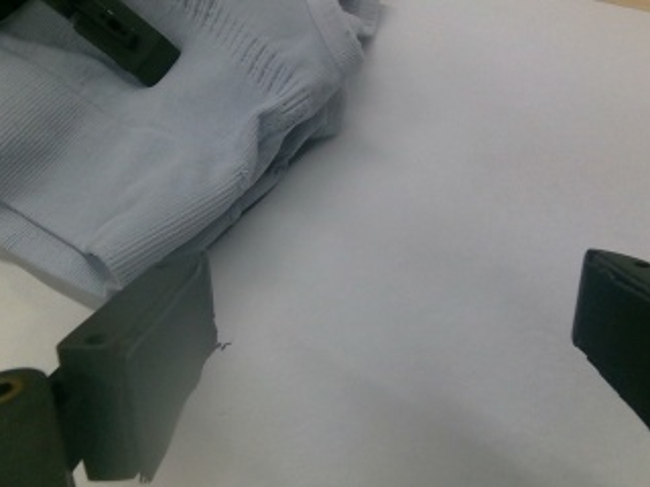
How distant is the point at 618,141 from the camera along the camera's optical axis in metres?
0.216

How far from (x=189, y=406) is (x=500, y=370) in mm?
101

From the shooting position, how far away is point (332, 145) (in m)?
0.225

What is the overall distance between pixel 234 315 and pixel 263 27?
0.411 ft

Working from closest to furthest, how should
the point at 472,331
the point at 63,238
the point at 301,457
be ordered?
1. the point at 301,457
2. the point at 472,331
3. the point at 63,238

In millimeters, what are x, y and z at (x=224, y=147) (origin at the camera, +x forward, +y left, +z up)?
(179, 40, 39)

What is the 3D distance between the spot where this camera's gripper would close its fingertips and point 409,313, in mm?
53

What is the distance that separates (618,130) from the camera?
0.221 metres

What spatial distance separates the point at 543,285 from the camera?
0.162 meters

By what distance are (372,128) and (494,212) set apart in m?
0.081

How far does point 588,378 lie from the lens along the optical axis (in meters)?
0.138

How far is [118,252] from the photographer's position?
156 millimetres

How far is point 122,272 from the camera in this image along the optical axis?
0.157 meters

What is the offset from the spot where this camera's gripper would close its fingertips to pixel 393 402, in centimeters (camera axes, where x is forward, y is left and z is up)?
(2.7, -0.6, -4.4)

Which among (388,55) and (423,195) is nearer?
(423,195)

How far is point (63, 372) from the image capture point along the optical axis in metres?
0.065

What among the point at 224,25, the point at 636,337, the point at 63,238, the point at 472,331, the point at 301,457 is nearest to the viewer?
the point at 636,337

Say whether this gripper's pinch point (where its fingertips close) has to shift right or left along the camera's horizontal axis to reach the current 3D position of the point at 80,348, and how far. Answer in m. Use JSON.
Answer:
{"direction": "left", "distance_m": 0.050}

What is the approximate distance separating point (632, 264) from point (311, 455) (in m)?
0.099

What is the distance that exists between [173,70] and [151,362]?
6.53 inches

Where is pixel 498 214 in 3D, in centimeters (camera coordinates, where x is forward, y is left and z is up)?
(18.7, -7.6, 1.3)

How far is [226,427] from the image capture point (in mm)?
137

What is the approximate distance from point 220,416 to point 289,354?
0.029 m

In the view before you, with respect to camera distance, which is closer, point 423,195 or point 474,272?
point 474,272

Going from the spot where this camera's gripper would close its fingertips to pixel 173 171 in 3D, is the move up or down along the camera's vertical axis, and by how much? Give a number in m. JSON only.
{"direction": "up", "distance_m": 0.034}

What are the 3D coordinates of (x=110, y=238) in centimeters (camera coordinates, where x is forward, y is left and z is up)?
(15.9, 7.5, 0.2)

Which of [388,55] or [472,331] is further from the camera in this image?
[388,55]
